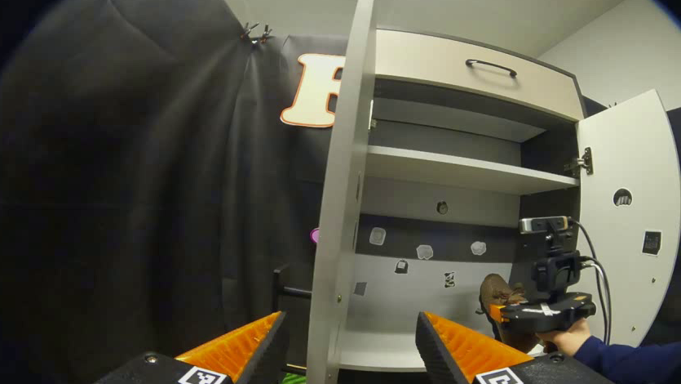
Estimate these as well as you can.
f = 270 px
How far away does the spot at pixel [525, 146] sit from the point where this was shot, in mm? 602 millimeters.
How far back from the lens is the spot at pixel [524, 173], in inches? 15.7 inches.
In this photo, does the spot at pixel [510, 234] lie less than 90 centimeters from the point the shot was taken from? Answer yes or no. Yes.
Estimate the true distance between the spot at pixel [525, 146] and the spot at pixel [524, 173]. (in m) 0.298 meters.
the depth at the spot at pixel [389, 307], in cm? 63.4 centimeters.
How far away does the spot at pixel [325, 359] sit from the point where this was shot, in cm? 13.2 centimeters.
